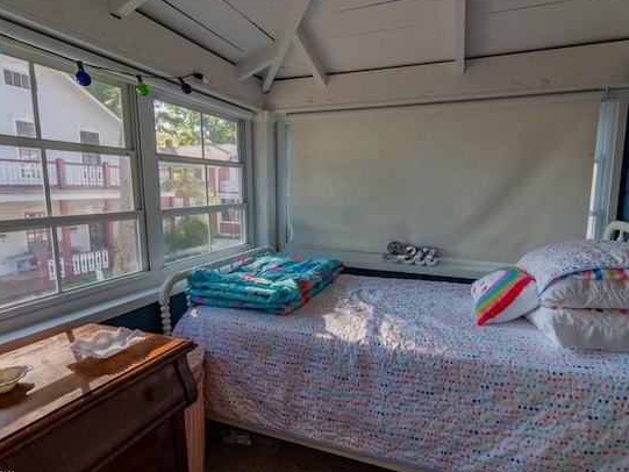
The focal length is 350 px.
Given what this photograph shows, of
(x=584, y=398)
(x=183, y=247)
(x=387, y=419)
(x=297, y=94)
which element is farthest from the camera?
(x=297, y=94)

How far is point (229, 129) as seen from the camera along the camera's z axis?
248 cm

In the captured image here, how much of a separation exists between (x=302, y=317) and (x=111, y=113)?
1.30 m

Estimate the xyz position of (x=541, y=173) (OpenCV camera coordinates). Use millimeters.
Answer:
(1354, -370, 2045)

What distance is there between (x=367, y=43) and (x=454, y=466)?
2.11 metres

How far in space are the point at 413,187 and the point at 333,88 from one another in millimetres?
867

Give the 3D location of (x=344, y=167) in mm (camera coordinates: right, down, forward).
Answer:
(224, -496, 2537)

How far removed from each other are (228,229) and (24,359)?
1567 millimetres

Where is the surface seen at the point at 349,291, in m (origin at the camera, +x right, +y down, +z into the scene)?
(0.20, 0.32, 1.97)

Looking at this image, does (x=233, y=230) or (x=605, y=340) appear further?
(x=233, y=230)

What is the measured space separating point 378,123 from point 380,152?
0.65 ft

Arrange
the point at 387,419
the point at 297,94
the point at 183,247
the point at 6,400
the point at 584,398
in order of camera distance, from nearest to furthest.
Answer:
the point at 6,400 < the point at 584,398 < the point at 387,419 < the point at 183,247 < the point at 297,94

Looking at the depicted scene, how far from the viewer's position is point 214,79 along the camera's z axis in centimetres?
207

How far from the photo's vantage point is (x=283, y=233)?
280 cm

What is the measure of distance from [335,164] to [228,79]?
0.90m

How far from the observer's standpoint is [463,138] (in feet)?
7.22

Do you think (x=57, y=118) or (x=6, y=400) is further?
(x=57, y=118)

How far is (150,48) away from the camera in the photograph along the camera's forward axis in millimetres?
1659

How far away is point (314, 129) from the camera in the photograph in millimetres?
2589

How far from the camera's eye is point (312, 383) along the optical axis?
54.3 inches

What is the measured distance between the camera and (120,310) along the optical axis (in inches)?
62.2

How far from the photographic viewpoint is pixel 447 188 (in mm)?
2276

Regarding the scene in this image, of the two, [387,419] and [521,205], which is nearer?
[387,419]
